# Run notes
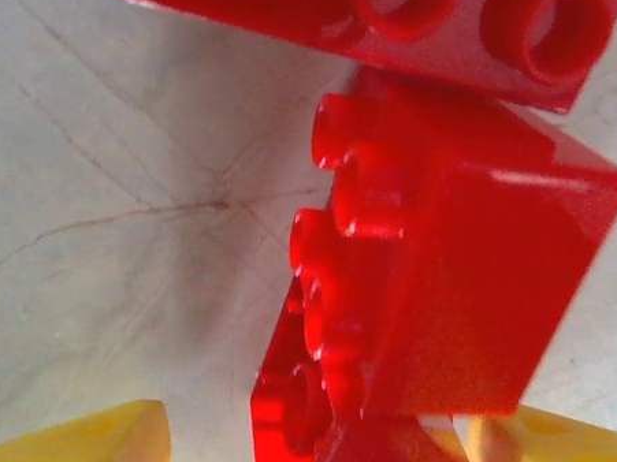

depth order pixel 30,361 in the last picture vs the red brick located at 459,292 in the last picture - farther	pixel 30,361 in the last picture
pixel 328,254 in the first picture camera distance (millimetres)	62
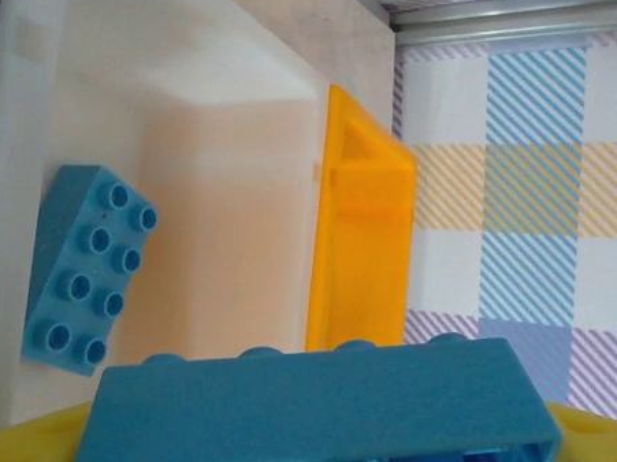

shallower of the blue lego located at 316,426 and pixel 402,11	blue lego located at 316,426
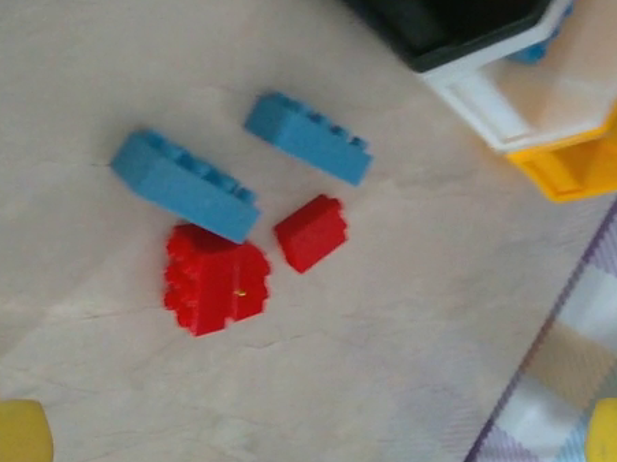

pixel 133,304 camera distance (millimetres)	278
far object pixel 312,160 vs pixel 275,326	pixel 275,326
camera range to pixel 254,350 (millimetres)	353
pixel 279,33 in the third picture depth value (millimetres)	258
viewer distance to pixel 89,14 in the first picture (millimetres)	63
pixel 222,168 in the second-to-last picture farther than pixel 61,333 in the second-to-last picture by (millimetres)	31
